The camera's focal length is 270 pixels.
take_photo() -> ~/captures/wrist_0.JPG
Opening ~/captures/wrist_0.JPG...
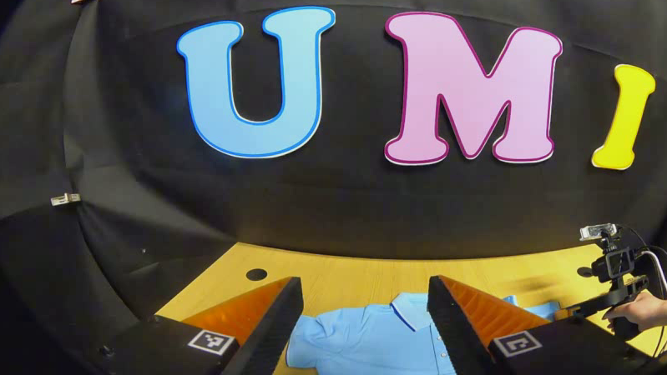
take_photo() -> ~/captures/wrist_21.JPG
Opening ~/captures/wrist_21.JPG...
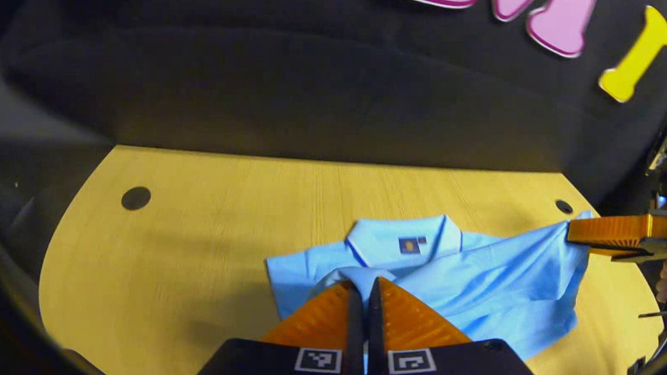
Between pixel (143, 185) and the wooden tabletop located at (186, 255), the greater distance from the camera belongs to pixel (143, 185).
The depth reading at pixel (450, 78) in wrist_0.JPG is 38.8 centimetres.
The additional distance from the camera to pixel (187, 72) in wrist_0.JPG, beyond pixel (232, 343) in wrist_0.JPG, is 37.0 centimetres.
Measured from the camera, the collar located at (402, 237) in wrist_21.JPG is 35.8 centimetres away.
